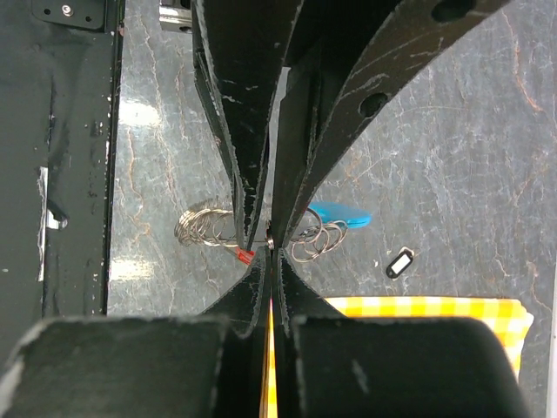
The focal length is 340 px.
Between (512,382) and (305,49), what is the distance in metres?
0.11

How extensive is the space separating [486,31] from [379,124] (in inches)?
9.73

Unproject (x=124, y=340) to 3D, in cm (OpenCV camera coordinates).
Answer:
(-1.5, 1.3, 3.3)

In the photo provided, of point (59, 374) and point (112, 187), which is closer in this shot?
point (59, 374)

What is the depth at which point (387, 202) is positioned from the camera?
48.8 cm

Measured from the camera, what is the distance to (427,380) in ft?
0.10

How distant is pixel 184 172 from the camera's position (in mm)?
415

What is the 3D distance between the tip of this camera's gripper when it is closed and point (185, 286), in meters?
0.30

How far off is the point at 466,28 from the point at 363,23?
22mm

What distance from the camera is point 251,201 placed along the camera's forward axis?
0.12m

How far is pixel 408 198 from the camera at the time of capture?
19.58 inches

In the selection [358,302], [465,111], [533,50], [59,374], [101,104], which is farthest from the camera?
[533,50]

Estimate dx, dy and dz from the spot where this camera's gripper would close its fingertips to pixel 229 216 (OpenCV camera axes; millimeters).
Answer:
(-58, -12, 281)

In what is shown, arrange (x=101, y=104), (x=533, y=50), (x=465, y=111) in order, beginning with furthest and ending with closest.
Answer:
1. (x=533, y=50)
2. (x=465, y=111)
3. (x=101, y=104)

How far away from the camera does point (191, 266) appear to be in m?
0.42

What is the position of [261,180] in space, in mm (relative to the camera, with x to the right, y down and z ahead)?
(-5, -10, 117)

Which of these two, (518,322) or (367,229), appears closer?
(367,229)

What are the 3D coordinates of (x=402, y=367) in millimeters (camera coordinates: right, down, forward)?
(12, 14, 31)

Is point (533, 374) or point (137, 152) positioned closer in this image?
point (137, 152)

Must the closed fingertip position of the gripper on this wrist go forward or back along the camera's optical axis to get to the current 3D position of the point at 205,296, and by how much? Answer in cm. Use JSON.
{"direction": "forward", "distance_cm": 27.5}

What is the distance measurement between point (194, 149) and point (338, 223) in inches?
8.37

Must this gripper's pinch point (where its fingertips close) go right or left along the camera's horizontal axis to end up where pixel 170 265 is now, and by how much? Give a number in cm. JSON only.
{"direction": "left", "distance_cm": 12.8}

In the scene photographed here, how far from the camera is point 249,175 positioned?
112 millimetres

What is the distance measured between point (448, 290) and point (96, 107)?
21.48 inches

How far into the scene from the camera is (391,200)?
49.0 cm

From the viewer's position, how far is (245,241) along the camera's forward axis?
145 millimetres

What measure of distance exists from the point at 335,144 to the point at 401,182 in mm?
420
